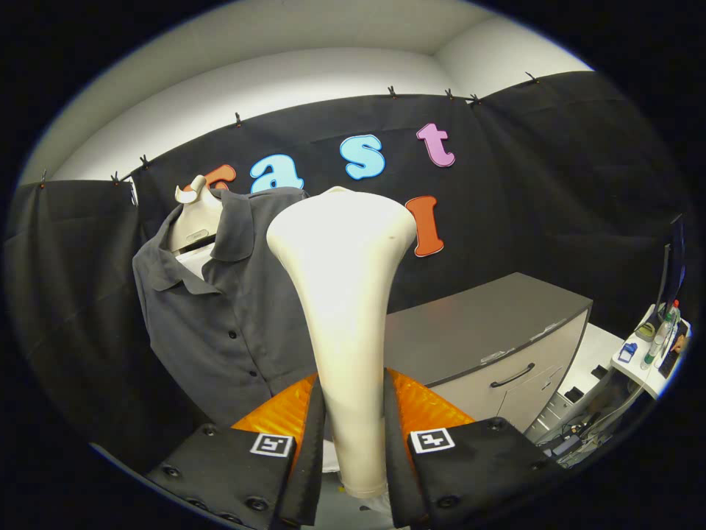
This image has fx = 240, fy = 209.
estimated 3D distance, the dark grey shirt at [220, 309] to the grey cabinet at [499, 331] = 625 mm
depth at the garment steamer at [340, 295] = 114 mm
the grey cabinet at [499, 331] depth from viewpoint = 472 mm
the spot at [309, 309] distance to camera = 120 mm
